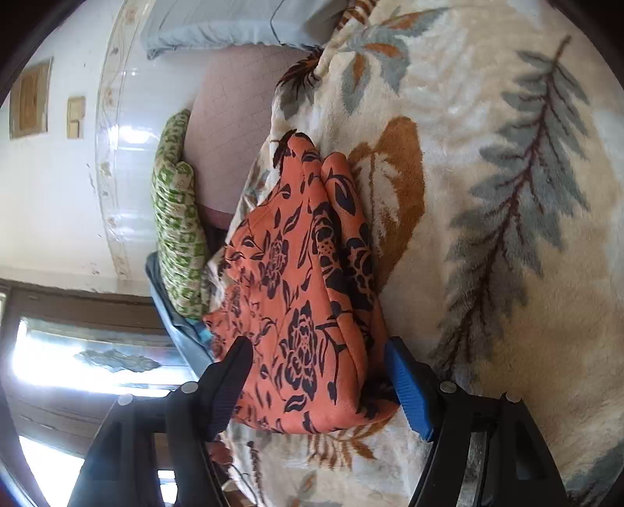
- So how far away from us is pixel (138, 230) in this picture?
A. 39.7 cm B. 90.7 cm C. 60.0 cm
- B.
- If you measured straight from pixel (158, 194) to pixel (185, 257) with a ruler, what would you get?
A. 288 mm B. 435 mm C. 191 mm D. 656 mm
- C.
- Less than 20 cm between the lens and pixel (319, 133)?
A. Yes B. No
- B.
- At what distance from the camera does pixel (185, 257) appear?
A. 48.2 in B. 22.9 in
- B.
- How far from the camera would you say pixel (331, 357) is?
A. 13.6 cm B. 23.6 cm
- A.
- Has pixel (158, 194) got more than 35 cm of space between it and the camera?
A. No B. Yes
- B.
